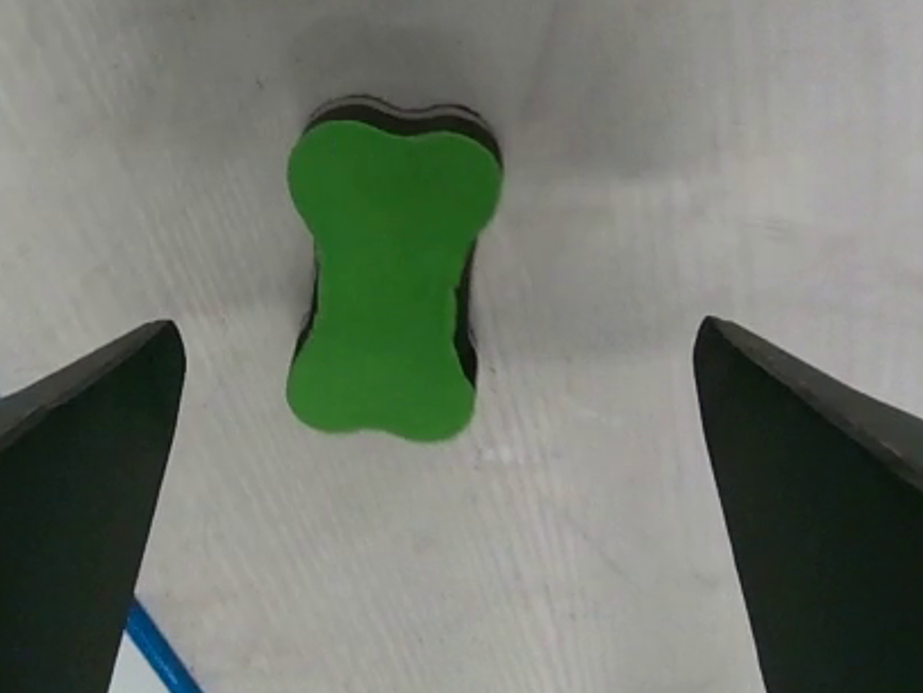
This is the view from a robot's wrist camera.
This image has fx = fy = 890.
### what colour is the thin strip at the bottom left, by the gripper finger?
blue

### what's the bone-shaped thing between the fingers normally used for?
probably wiping a whiteboard; it looks like an eraser

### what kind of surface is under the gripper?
a pale, whitish-grey tabletop with faint streaks

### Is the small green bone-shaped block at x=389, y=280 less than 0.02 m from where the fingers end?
No

